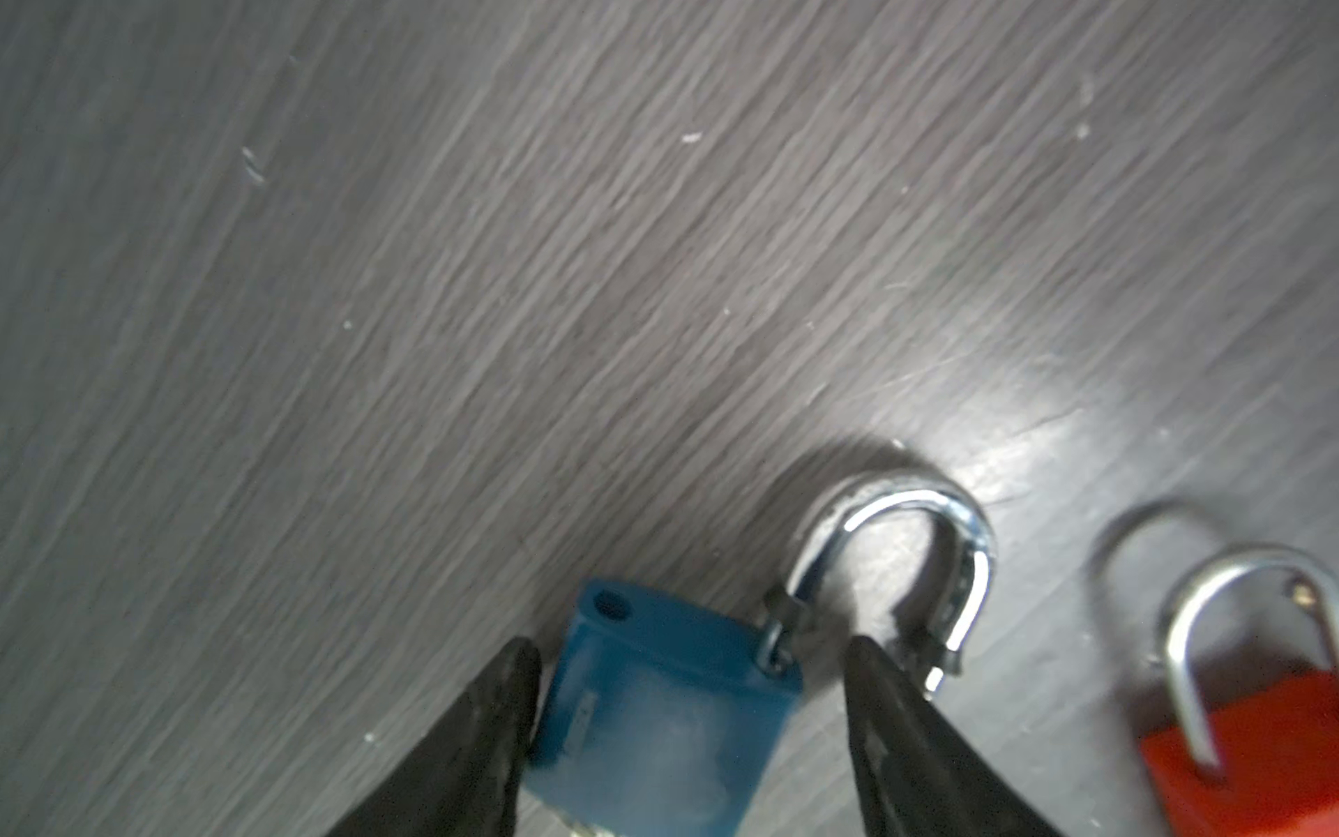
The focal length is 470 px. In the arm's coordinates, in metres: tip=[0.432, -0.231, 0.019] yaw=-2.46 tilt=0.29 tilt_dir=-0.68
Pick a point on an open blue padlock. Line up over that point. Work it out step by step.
Open blue padlock: pixel (653, 717)
Where the gripper would land: (683, 670)
Gap right in the picture ≈ -0.004 m
Gap up in the picture ≈ 0.001 m
Picture right, in the arm's axes = (cos(yaw), sin(yaw)) = (cos(-2.46), sin(-2.46)) = (-0.777, -0.630)
Picture up, in the arm's axes = (-sin(yaw), cos(yaw)) = (0.630, -0.777)
Move = gap right · picture right + gap up · picture up = -0.004 · (-0.777, -0.630) + 0.001 · (0.630, -0.777) = (0.004, 0.002) m
Goal = tip + move = (0.432, -0.231) + (0.004, 0.002) = (0.436, -0.229) m
Distance to move = √(0.004² + 0.002²) = 0.004 m
Lined up before moving (within 0.02 m)? 0.004 < 0.02, so yes
